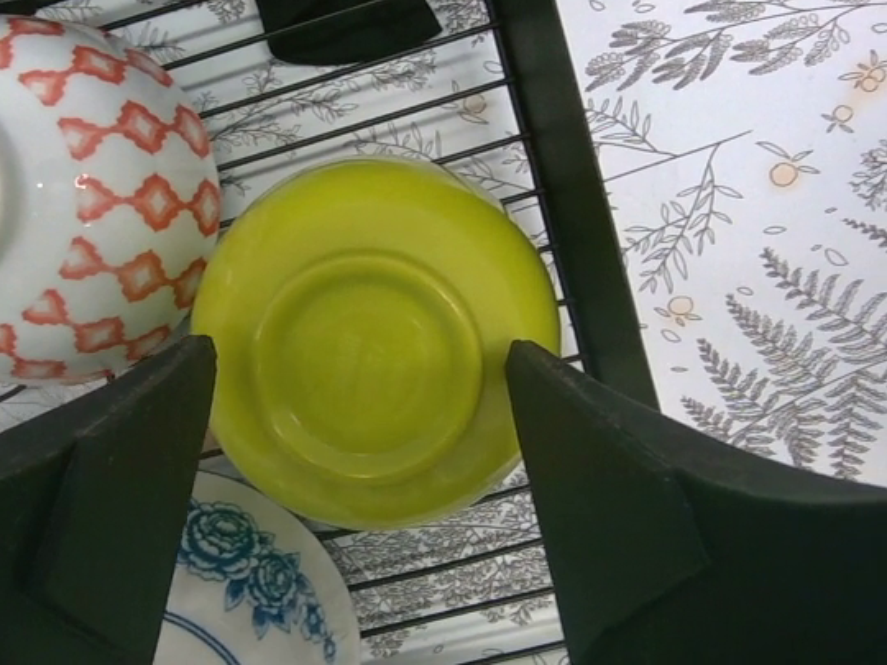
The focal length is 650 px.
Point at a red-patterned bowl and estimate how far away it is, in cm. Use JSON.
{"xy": [36, 196], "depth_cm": 15.5}
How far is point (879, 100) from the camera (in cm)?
21.3
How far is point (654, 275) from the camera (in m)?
0.220
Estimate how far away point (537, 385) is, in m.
0.126
